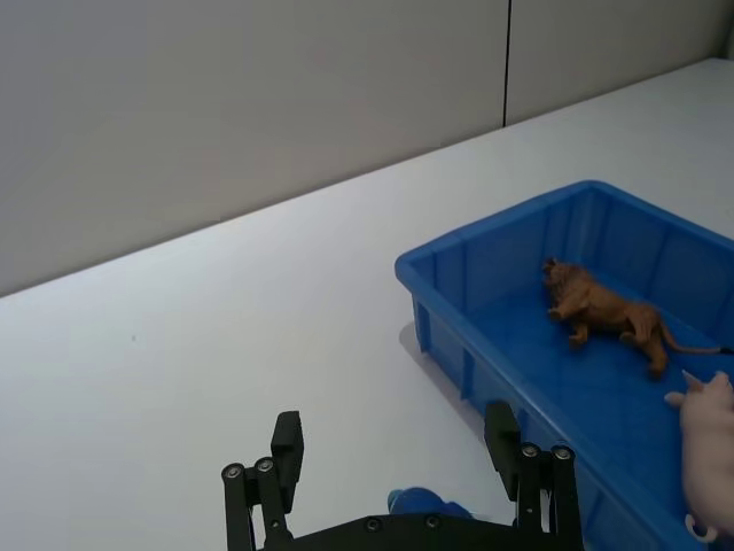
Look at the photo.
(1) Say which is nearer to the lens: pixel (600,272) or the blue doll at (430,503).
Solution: the blue doll at (430,503)
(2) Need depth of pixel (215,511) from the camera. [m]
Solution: 0.242 metres
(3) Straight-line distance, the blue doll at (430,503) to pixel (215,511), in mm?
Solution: 125 millimetres
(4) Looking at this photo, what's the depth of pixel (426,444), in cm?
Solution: 26.0 centimetres
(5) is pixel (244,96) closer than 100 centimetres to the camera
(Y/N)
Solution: Y
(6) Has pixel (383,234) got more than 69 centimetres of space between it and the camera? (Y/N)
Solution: N
